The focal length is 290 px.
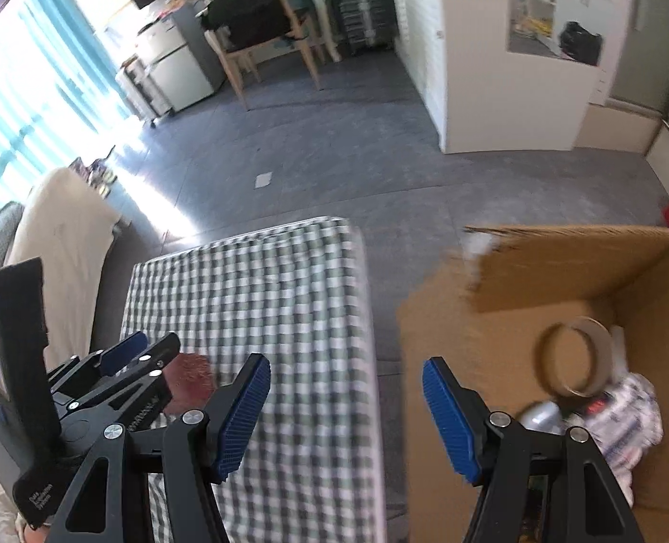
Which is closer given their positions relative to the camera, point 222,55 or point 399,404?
point 399,404

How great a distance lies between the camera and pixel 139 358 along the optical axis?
0.156 m

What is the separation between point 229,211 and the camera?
116.5 centimetres

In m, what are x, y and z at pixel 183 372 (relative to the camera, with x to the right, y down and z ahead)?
(-0.161, 0.104, 0.267)

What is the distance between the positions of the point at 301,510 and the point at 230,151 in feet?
5.031

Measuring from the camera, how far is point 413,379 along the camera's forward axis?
21.6cm

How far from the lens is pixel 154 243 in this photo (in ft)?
4.046

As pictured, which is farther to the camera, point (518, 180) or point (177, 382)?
point (518, 180)

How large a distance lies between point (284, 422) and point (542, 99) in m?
1.195

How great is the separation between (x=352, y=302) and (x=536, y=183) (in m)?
1.006

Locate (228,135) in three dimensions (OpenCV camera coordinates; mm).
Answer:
(-612, -776, 1468)

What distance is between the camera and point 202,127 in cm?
163.4

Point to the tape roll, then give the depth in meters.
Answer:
(568, 361), 0.233 meters

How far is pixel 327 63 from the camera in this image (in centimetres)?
163.2

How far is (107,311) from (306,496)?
4.791ft

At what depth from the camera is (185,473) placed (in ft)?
0.162

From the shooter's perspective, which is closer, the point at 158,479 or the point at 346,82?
the point at 158,479

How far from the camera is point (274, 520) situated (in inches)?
8.08
